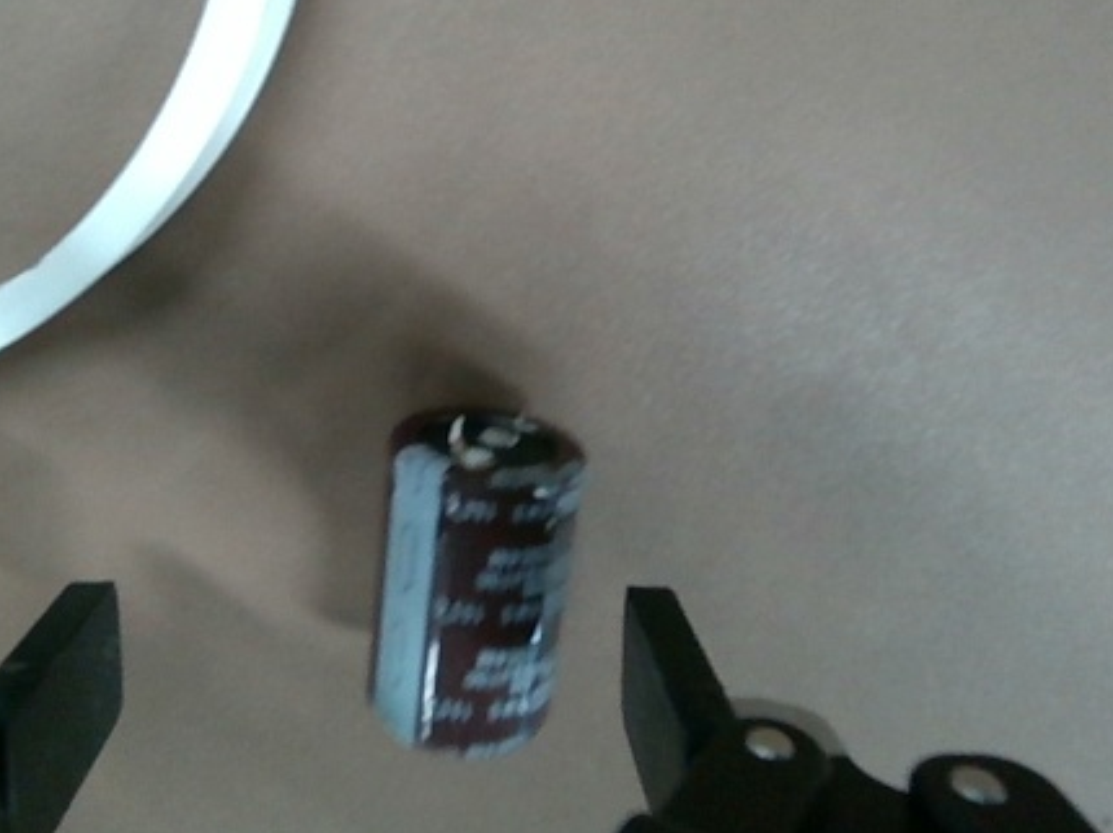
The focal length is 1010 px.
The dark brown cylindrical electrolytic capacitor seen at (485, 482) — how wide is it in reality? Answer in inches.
1.1 in

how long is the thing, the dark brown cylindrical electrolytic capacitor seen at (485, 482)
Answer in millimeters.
52 mm

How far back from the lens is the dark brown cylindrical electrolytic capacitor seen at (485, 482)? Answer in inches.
5.7 in

